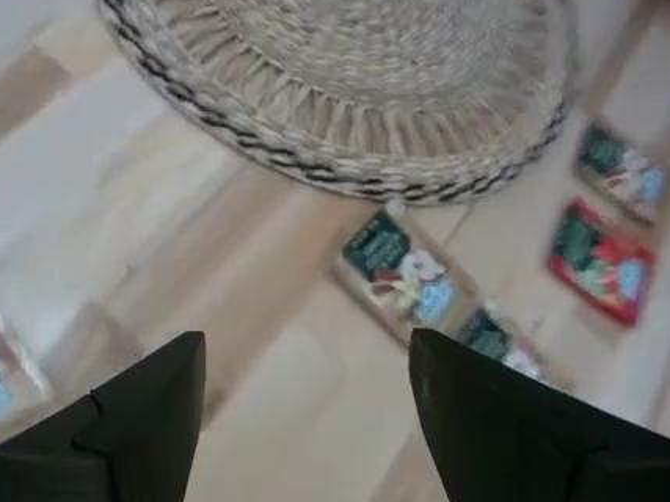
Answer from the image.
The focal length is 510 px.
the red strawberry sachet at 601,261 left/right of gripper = right
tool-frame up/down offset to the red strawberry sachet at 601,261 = 2.2 in down
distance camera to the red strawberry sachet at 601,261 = 13.3 in
